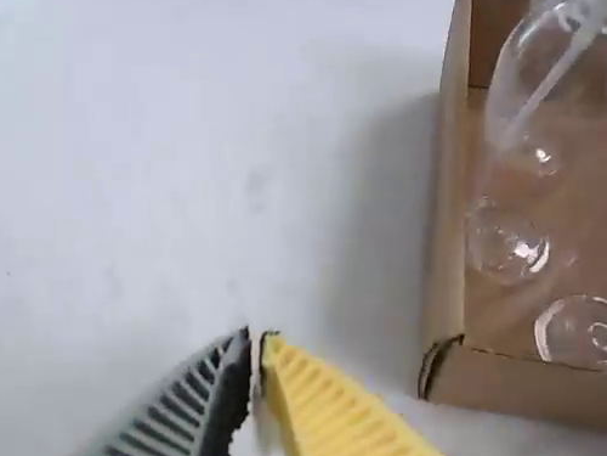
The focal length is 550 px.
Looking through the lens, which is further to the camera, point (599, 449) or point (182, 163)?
point (182, 163)

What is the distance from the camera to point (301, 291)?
203mm

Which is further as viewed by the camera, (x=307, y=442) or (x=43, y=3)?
(x=43, y=3)

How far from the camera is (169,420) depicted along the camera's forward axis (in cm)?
9.7

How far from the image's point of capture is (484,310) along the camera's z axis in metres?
0.20

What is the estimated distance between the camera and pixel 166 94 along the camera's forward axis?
0.863 ft

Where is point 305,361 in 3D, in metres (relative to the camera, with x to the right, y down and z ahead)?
(0.000, 0.030, 0.121)

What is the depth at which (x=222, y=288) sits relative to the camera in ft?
0.67

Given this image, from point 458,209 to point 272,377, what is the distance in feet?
0.27

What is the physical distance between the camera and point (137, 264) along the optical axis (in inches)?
8.42

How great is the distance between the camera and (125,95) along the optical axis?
26.5 centimetres

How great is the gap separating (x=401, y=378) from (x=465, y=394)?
22 millimetres

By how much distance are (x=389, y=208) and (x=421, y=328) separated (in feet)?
0.17

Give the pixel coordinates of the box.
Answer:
(447, 202)

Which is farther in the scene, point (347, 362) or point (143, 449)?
point (347, 362)

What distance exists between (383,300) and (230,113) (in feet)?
0.38

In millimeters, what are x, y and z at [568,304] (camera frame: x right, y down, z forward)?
(93, 27, 196)

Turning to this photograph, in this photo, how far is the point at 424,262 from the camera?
206 millimetres
